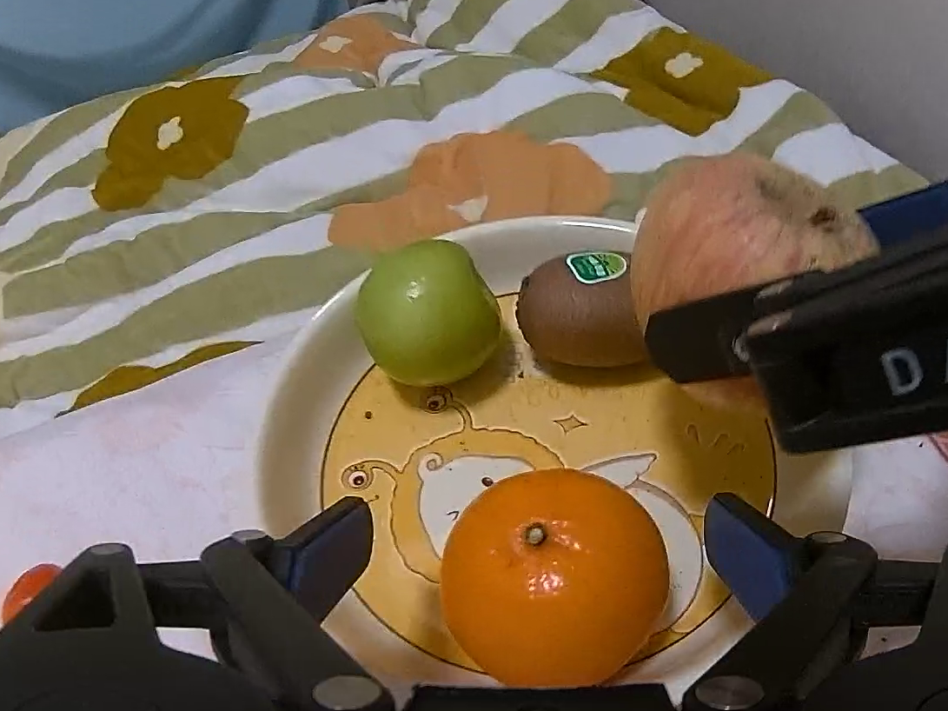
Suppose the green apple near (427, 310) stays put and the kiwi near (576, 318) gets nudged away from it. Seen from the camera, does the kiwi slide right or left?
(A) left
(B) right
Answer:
(B) right
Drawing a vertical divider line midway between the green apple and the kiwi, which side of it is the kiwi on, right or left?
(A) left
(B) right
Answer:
(B) right
